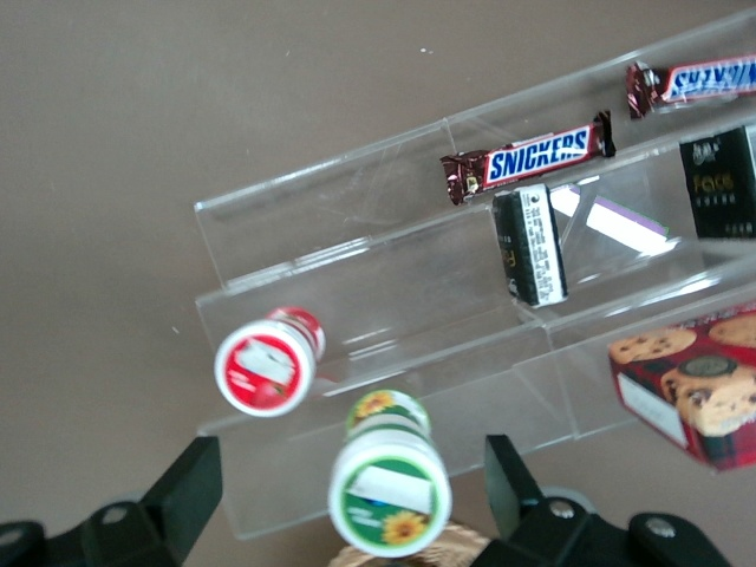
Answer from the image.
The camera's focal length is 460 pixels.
In the robot's wrist image, does the tool tip move up or down to aim at the green gum at x=390, y=481?
Answer:
down
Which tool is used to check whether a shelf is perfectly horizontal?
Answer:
A spirit level
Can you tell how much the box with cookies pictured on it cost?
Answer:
No, I can't tell its price from the photo.
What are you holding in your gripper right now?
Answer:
Nothing
How far away from the fingertips is the red gum at x=268, y=360 (millimetres)? No need to be exact.
Answer:
121 mm
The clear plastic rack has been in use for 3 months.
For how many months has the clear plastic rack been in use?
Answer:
It has been in use for 3 months.
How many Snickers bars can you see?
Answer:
You can see two Snickers bars.
